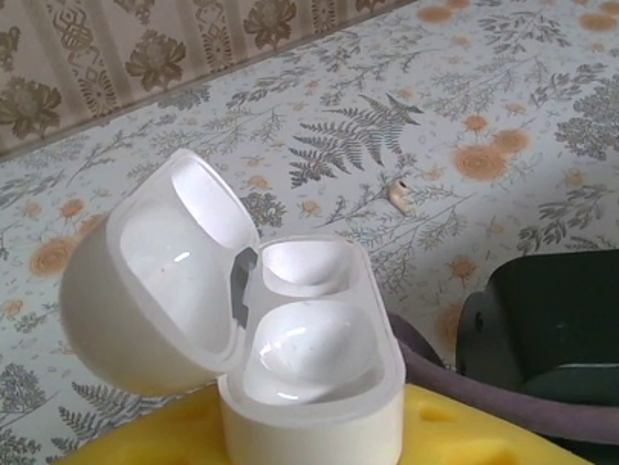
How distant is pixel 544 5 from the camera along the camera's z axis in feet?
2.27

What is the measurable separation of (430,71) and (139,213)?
59.1 cm

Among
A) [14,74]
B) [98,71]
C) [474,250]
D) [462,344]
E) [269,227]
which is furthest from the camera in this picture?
[98,71]

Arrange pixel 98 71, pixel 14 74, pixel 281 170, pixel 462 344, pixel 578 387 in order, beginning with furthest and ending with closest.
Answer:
1. pixel 98 71
2. pixel 14 74
3. pixel 281 170
4. pixel 462 344
5. pixel 578 387

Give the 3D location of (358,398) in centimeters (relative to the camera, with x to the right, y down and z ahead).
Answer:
(0.5, 1.8, 6.4)

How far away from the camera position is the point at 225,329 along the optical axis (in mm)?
74

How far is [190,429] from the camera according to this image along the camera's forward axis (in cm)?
7.6

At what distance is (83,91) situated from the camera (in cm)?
62.1

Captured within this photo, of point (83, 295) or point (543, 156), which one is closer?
point (83, 295)

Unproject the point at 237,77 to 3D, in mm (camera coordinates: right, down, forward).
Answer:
(-79, -170, 643)

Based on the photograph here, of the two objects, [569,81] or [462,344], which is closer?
[462,344]

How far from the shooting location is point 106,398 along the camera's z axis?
39.7 centimetres

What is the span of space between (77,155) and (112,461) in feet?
1.82

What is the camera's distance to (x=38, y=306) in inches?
17.83

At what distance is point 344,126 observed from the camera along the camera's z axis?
1.871 feet

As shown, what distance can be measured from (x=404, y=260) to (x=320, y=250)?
356 mm

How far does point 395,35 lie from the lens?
673 millimetres

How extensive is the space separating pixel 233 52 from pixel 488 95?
29.4cm

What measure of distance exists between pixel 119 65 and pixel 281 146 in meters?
0.21

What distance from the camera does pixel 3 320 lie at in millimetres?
447

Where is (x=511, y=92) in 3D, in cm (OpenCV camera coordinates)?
(20.0, -13.9, 58.4)

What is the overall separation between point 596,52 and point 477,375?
1.804 feet
